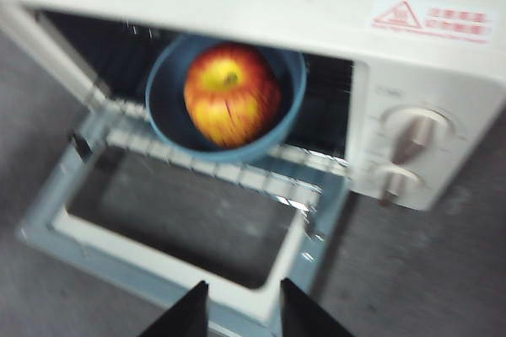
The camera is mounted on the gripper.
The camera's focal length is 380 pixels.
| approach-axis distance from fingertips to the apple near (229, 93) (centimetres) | 18.2 |
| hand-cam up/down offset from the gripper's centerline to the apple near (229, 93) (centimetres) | up: 4.5 |
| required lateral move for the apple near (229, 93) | left |
